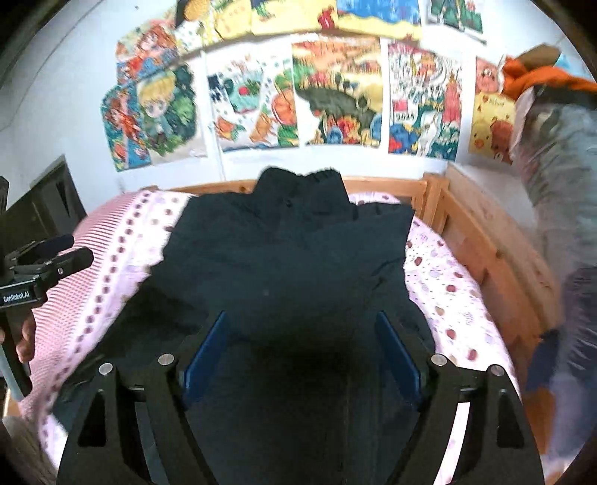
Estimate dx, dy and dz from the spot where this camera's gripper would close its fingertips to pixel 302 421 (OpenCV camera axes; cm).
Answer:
(0.2, 13.7, 6.1)

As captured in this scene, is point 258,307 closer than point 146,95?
Yes

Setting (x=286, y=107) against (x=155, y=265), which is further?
(x=286, y=107)

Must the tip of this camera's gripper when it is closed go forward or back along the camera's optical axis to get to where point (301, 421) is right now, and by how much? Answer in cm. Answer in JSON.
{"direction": "forward", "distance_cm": 6.1}

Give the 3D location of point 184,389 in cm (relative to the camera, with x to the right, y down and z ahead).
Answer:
(-4.0, 4.7, 6.2)

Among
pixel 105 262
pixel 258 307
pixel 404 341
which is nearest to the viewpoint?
pixel 404 341

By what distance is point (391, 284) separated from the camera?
12.36 inches

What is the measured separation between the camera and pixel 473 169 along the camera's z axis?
0.531 meters

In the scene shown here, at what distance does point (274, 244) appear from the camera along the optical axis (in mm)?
354

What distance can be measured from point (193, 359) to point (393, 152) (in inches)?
28.68

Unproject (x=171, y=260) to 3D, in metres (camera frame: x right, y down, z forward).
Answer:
(-0.243, 0.014, 0.388)

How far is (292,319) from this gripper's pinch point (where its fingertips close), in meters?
0.155

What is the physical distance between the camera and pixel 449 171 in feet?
1.869

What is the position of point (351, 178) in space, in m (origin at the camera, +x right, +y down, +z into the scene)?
(0.153, -0.221, 0.639)

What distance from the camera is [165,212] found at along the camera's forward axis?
485 mm

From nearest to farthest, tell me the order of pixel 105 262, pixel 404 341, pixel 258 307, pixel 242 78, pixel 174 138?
pixel 404 341 → pixel 258 307 → pixel 105 262 → pixel 242 78 → pixel 174 138

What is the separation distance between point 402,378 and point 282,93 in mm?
693

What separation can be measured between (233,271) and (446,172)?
68.2cm

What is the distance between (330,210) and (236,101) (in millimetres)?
453

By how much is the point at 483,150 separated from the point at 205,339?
908mm

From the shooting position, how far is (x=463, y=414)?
0.507 feet

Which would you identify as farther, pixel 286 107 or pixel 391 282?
pixel 286 107

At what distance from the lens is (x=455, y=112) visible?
491 millimetres

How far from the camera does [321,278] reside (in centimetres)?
31.0

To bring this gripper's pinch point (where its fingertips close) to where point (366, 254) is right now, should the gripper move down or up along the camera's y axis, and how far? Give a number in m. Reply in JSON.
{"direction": "up", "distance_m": 0.034}

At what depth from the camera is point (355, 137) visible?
60.9 centimetres

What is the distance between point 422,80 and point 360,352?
71.7 cm
